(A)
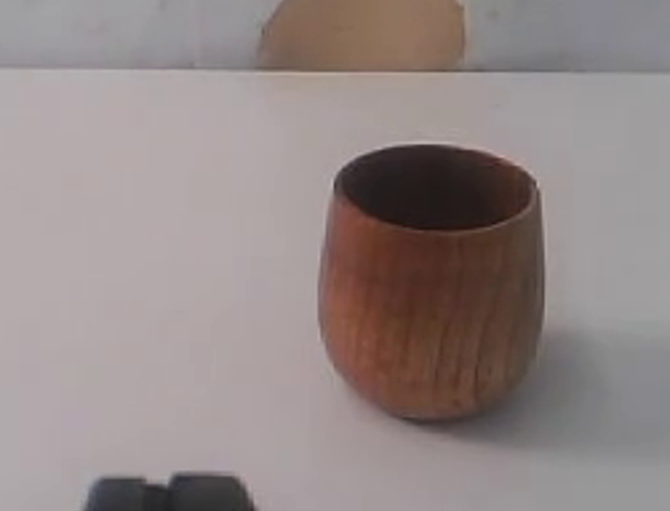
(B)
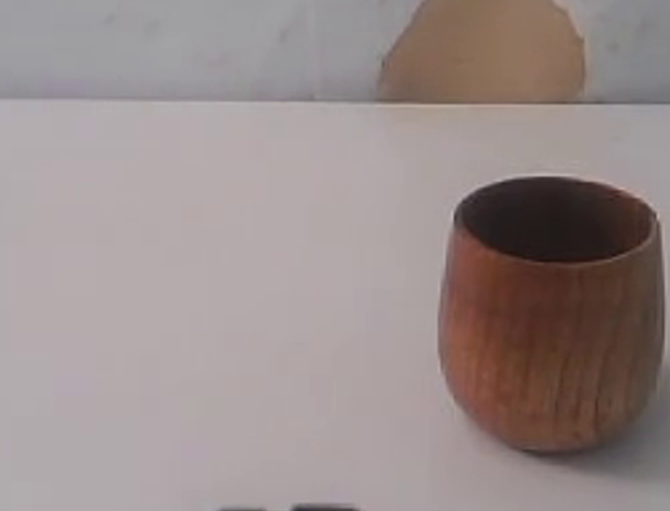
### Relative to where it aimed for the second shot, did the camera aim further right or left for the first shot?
Right.

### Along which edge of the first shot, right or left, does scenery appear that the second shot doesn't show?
Right.

